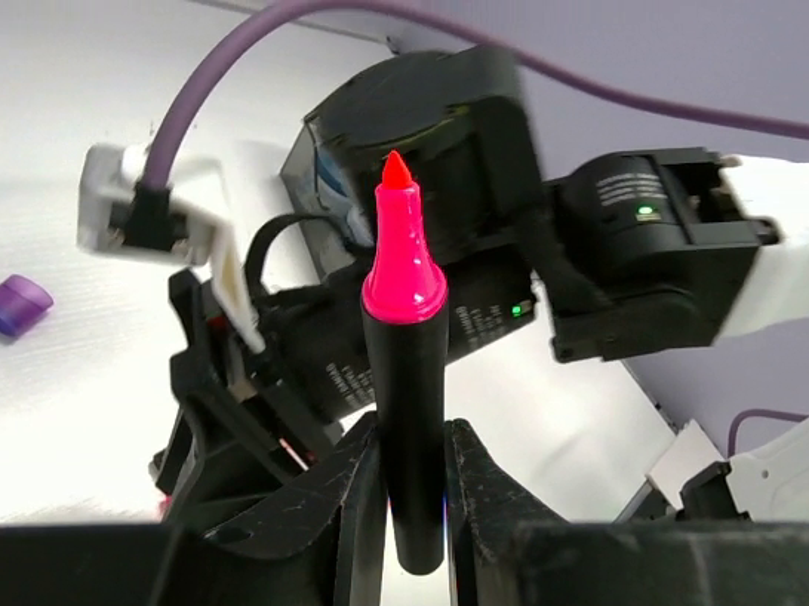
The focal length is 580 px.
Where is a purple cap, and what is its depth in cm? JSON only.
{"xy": [15, 304], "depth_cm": 32.5}
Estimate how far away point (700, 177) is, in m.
0.24
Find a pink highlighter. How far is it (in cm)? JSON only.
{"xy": [403, 288], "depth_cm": 10.3}
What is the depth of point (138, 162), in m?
0.18
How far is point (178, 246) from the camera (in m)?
0.19
